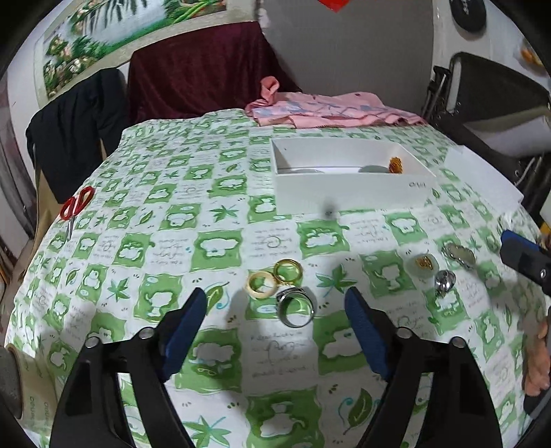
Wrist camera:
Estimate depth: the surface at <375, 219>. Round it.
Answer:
About 20 centimeters from the camera.
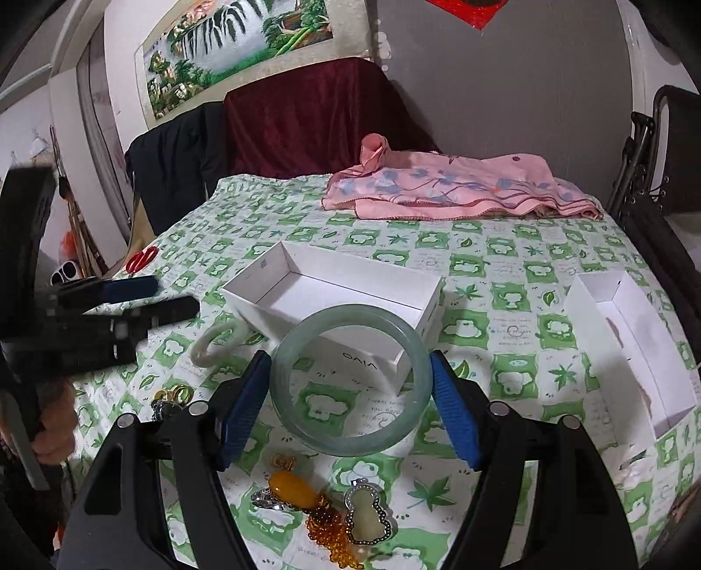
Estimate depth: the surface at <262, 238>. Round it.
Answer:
About 41 centimeters from the camera.
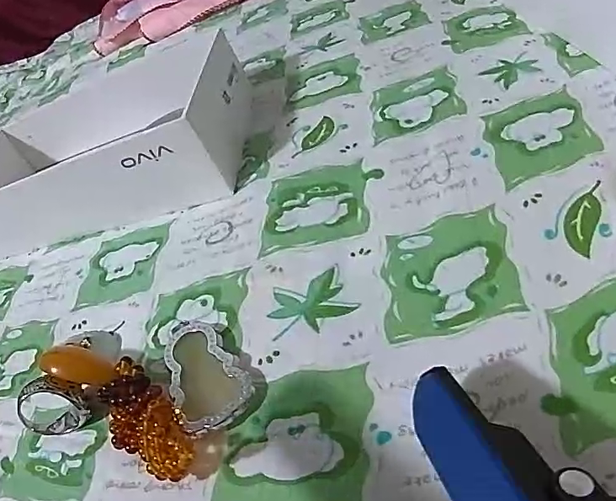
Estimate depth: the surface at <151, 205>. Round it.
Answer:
About 24 centimeters from the camera.
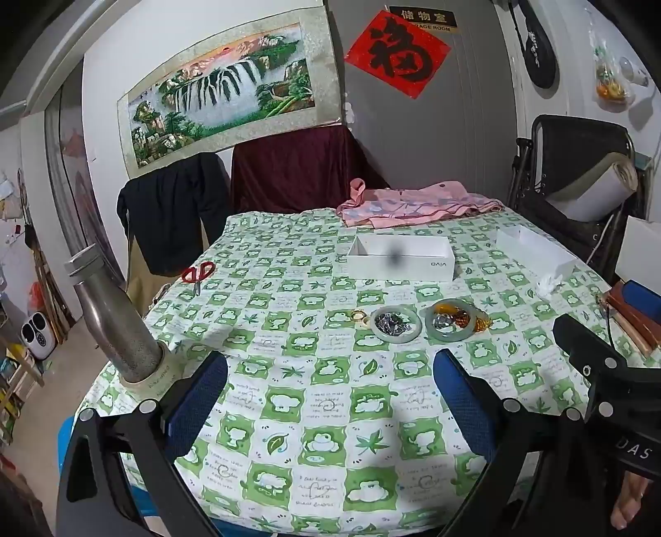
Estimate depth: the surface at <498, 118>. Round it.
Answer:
About 75 centimeters from the camera.
